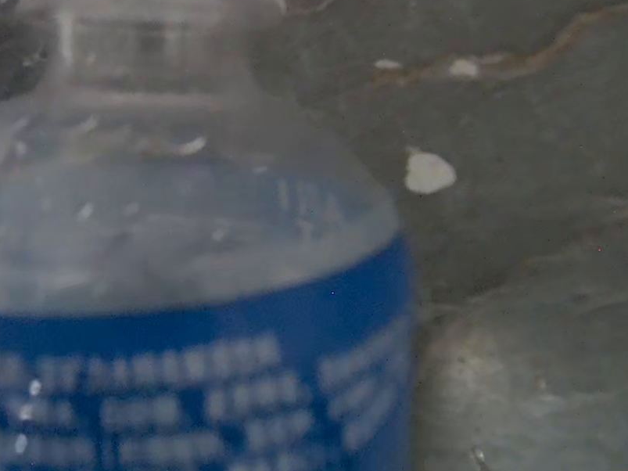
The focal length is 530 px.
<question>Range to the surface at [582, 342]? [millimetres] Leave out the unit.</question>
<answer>107</answer>
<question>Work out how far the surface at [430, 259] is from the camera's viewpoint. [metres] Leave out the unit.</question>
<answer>0.103</answer>
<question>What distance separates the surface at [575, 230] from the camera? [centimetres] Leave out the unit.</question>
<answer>10.3</answer>
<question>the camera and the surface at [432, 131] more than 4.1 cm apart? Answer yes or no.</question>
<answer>yes</answer>
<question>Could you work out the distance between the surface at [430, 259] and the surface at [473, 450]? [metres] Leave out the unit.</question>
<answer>0.033</answer>
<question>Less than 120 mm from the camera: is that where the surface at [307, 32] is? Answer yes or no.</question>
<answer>yes</answer>
